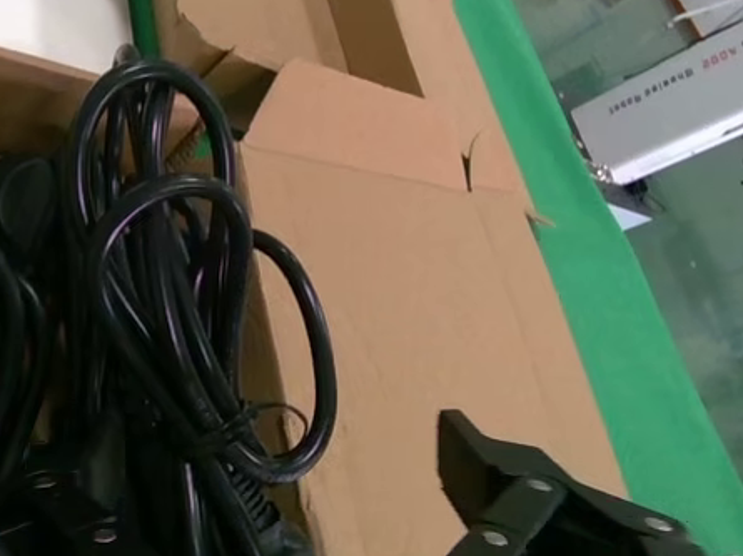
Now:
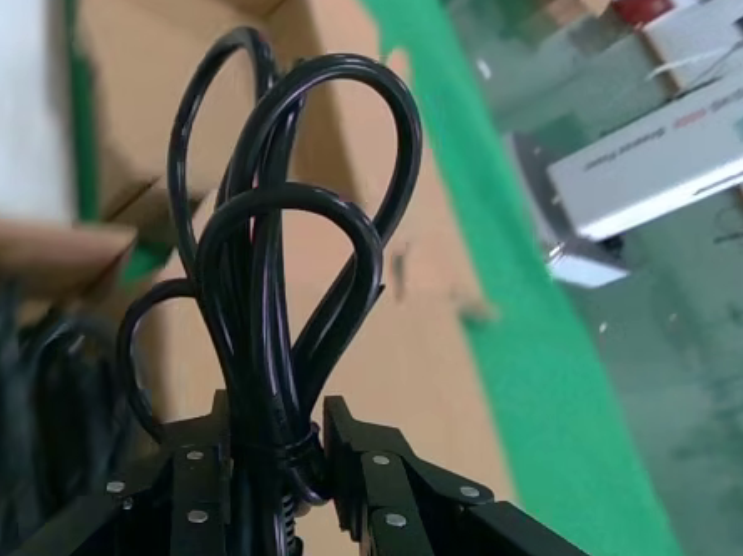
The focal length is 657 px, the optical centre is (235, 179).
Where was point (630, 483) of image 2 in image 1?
[684, 396]
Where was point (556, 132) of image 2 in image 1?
[576, 80]
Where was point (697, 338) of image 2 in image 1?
[716, 285]
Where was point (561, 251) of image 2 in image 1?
hidden
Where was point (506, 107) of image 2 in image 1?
hidden
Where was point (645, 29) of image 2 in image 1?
out of view
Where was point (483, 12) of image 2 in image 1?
out of view
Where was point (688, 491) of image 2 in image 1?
hidden
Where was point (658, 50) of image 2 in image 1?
out of view
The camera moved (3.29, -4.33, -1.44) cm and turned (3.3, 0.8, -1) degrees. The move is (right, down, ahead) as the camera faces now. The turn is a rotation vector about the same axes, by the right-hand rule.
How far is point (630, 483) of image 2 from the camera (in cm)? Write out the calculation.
In image 1: (684, 396)
Lens distortion: small
Corrected for the turn = (684, 396) rotated by (-3.3, -0.8, 1) degrees = (676, 444)
Disparity in x = 676 - 630 = 46 px
Pixels from centre = 676 - 235 = 441 px
Depth = (focal length · move right - pixels from centre · move ahead) / disparity = (657 · 3.29 - 441 · (-1.44)) / 46 = (2161.53 - (-635.04)) / 46 = 2796.57 / 46 = 60.8 cm
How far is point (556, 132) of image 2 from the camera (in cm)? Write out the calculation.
In image 1: (576, 80)
Lens distortion: small
Corrected for the turn = (576, 80) rotated by (-3.3, -0.8, 1) degrees = (564, 125)
Disparity in x = 564 - 556 = 8 px, too small to triangulate
Depth by eye ≈ 372.7 cm
